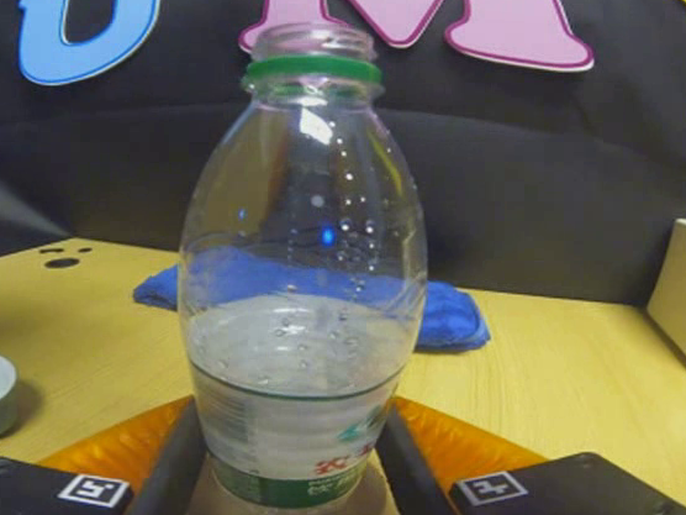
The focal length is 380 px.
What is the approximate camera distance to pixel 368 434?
0.10m

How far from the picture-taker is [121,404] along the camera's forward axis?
185mm

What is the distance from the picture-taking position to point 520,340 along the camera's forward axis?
32.5 centimetres

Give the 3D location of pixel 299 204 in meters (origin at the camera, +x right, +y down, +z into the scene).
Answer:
(-0.009, -0.013, 0.082)

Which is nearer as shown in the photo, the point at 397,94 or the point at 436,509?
the point at 436,509

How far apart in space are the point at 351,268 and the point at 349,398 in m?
0.04

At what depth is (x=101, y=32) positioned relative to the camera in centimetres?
36.8

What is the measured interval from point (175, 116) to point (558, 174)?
503 millimetres

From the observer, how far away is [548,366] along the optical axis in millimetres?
275

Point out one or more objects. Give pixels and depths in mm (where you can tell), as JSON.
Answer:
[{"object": "water bottle", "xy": [300, 300]}, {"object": "wooden table", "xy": [582, 387], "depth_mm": 240}]

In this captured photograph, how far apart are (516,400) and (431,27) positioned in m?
0.42

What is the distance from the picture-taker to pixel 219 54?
38.3 centimetres

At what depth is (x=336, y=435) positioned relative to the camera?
3.74 inches

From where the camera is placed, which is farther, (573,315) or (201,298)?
(573,315)

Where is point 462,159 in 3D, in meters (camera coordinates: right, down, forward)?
(0.141, -0.128, 0.402)

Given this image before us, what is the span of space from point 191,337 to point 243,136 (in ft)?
0.20

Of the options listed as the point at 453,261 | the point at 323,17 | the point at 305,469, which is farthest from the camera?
the point at 453,261

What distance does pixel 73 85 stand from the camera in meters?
0.41
